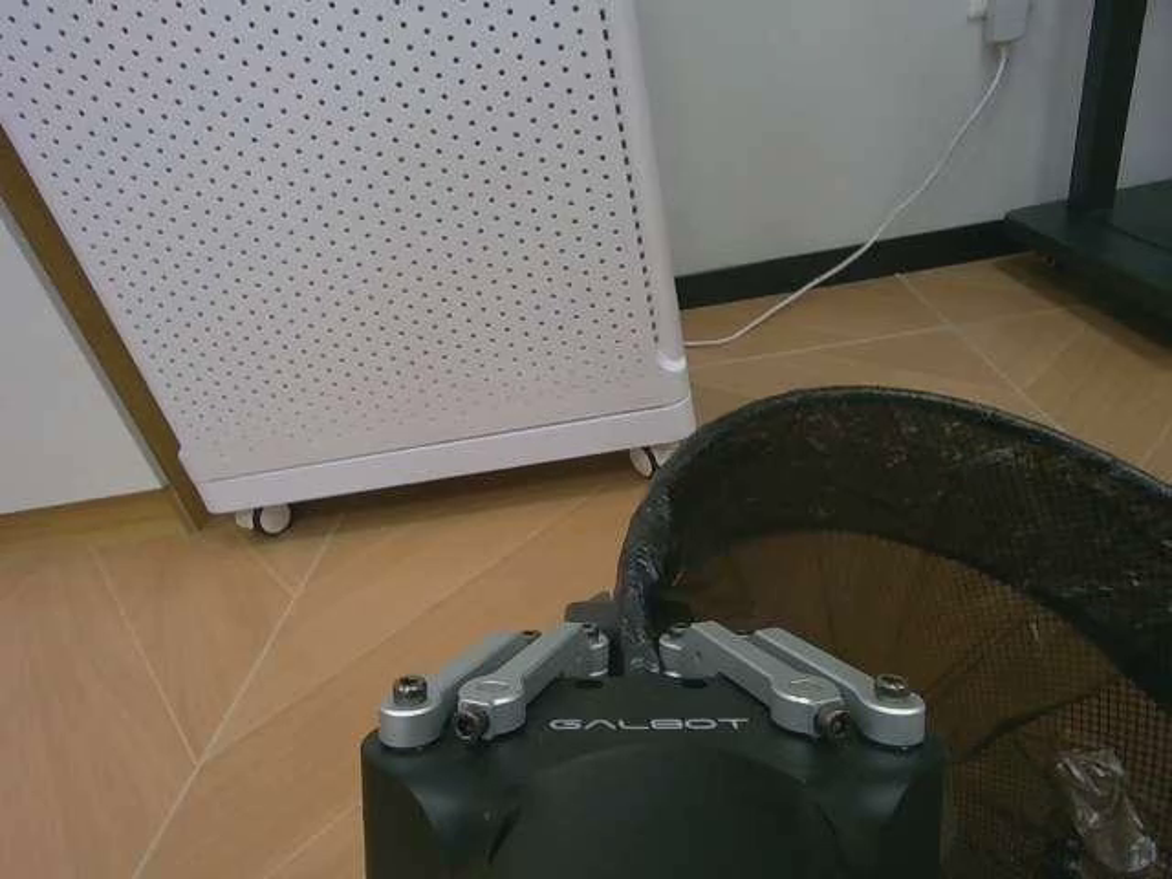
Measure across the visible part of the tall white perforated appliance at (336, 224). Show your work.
Physical size ≈ 54.1 cm
Edge pixels: (82, 262), (654, 177)
Apparent size = sqrt((654 - 82)^2 + (262 - 177)^2) = 578 px
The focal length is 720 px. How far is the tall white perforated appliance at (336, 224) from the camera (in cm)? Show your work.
Distance from the camera = focal length * physical size / apparent size = 720 * 54.1 / 578 = 67.4 cm
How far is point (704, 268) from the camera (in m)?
1.199
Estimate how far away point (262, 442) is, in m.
0.771
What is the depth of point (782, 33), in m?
1.019
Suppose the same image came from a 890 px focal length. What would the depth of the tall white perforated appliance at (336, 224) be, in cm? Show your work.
Distance from the camera = focal length * physical size / apparent size = 890 * 54.1 / 578 = 83.3 cm
